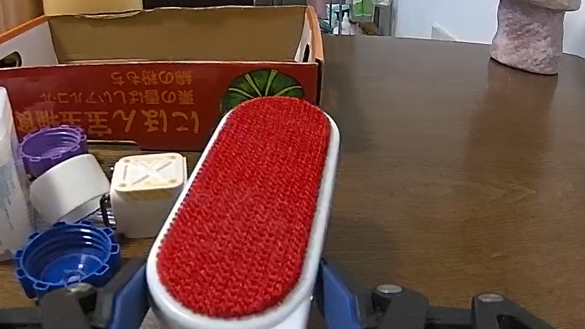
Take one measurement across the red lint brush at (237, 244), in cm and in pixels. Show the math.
Real size ~ 4.7 cm
Edge pixels: (162, 229), (319, 261)
Size in pixels = sqrt((319 - 162)**2 + (261 - 229)**2) = 160 px
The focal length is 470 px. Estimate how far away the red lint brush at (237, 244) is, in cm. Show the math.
Distance = focal length * real size / size in pixels = 470 * 4.7 / 160 = 13.8 cm
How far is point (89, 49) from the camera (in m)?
0.545
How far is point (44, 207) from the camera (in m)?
0.234
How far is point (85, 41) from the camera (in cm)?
54.2
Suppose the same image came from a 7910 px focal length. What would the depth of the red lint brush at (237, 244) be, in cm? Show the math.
Distance = focal length * real size / size in pixels = 7910 * 4.7 / 160 = 232.4 cm
